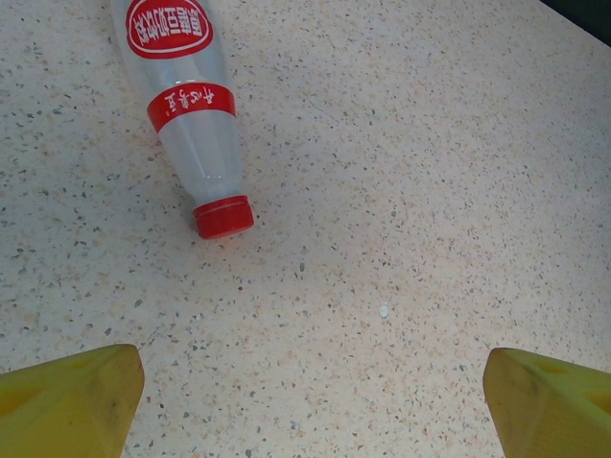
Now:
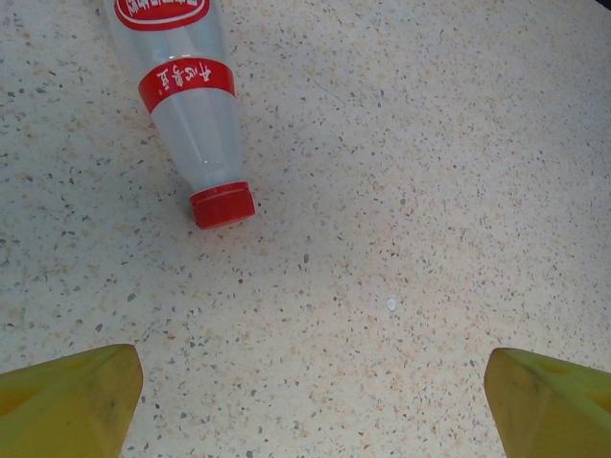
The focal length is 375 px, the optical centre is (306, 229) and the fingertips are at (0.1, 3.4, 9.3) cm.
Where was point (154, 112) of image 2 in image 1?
[162, 132]
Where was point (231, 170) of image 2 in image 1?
[232, 184]
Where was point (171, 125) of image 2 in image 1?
[176, 143]
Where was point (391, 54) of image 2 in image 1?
[382, 76]
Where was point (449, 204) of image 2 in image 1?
[438, 215]
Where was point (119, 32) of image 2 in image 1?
[130, 59]
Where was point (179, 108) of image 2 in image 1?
[185, 128]
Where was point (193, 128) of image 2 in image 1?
[197, 146]
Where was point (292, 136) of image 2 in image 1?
[288, 153]
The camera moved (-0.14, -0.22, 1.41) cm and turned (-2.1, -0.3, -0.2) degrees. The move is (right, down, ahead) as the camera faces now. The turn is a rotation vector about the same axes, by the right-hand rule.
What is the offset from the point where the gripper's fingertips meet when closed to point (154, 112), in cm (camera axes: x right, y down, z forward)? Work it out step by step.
Match in image 1: (162, 132)
Lens distortion: small
With the camera's turn undone = (162, 132) rotated by (2.1, 0.3, 0.2) degrees = (163, 117)
Disparity in x = 163 - 154 = 9 px, too small to triangulate
Depth ≈ 17.5 cm
Right of the camera = (x - centre x) × depth / focal length = (154 - 306) × 17.5 / 375 = -7.1 cm
Down from the camera = (y - centre y) × depth / focal length = (112 - 229) × 17.5 / 375 = -5.5 cm
From the fingertips = (right, down, depth) - fingertips = (-7.1, -5.5, 17.5) - (0.1, 3.4, 9.3) = (-7.2, -8.9, 8.2) cm
Would closing now pinch that exact spot? no
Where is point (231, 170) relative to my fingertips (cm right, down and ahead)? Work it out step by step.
Match in image 1: (232, 184)
Lens distortion: small
With the camera's turn undone = (232, 184) rotated by (2.1, 0.3, 0.2) degrees = (234, 170)
Disparity in x = 234 - 231 = 3 px, too small to triangulate
Depth ≈ 18.4 cm
Right of the camera = (x - centre x) × depth / focal length = (231 - 306) × 18.4 / 375 = -3.7 cm
Down from the camera = (y - centre y) × depth / focal length = (170 - 229) × 18.4 / 375 = -2.9 cm
From the fingertips = (right, down, depth) - fingertips = (-3.7, -2.9, 18.4) - (0.1, 3.4, 9.3) = (-3.8, -6.3, 9.1) cm
Would closing now pinch that exact spot? no
